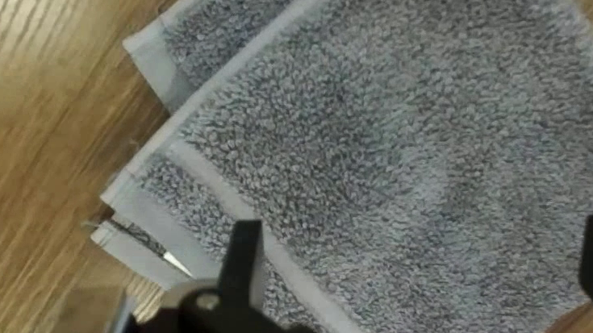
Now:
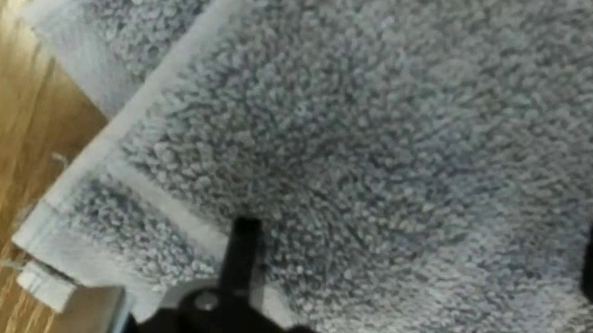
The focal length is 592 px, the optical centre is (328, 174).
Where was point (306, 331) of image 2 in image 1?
on the gripper
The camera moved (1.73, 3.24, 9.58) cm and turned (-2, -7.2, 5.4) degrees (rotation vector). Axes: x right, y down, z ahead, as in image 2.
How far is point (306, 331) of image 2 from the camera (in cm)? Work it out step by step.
Match in image 1: it moves with the camera, so can't triangulate
Estimated depth ≈ 9.7 cm
